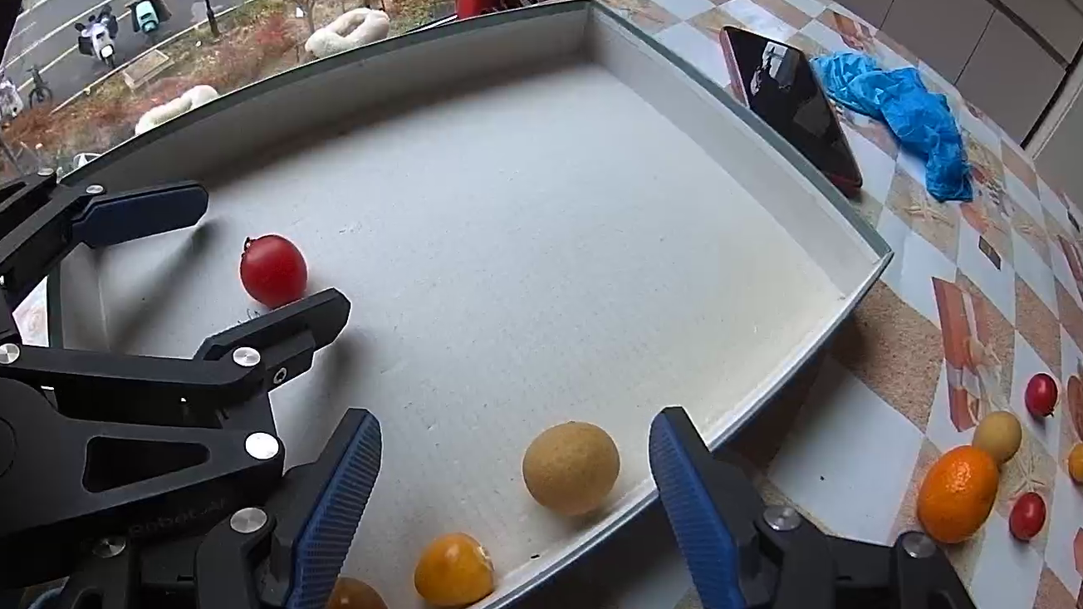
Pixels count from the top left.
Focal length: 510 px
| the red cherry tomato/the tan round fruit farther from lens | the red cherry tomato |
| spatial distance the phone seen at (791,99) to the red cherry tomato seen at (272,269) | 0.310 metres |
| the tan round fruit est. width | 0.027 metres |
